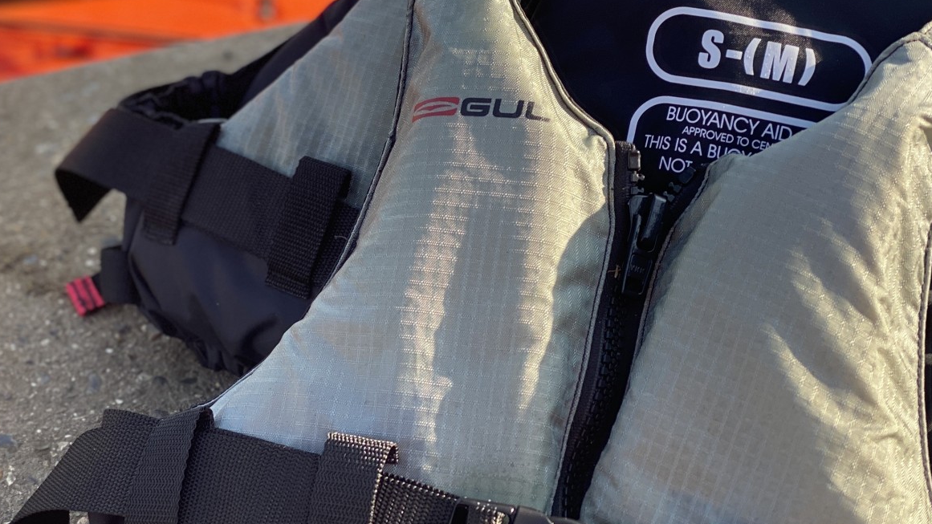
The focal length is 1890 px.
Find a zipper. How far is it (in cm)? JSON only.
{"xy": [618, 320], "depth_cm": 83.9}
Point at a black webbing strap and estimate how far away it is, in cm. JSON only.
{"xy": [215, 197], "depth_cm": 99.8}
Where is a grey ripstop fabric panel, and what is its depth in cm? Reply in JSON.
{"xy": [824, 318], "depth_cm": 78.4}
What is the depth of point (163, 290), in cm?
102.0
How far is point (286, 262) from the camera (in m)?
0.96
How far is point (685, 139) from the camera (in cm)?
88.2
